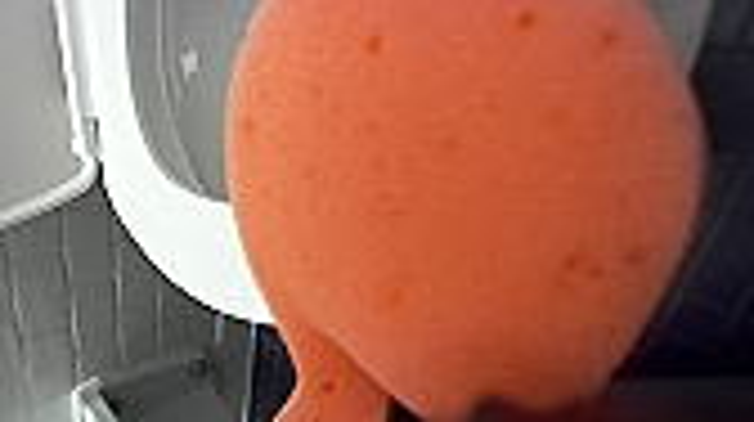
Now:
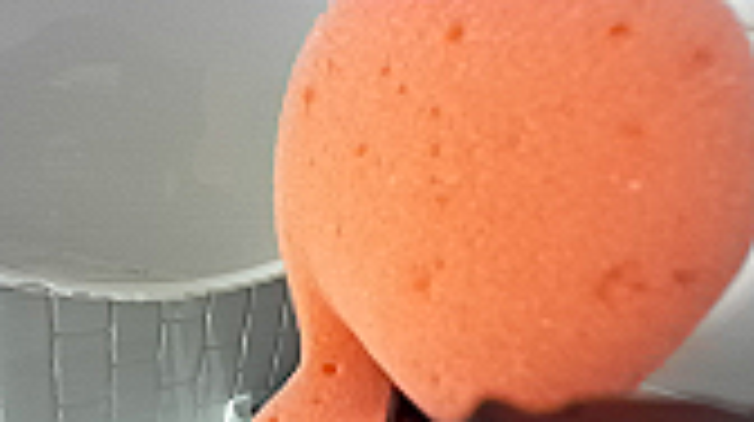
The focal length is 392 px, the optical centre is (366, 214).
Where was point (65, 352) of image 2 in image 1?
out of view
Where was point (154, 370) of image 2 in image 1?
out of view
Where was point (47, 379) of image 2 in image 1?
out of view
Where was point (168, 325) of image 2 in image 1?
out of view
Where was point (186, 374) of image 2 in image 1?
[3, 371]
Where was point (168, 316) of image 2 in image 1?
out of view
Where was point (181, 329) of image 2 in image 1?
out of view
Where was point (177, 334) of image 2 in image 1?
out of view
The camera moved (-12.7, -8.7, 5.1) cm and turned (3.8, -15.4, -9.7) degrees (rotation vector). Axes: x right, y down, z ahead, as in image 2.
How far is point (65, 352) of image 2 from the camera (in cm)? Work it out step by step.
Same point in image 1: out of view, so can't triangulate
Depth: about 63.7 cm
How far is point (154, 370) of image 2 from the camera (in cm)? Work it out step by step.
Same point in image 1: out of view, so can't triangulate
Depth: about 74.2 cm
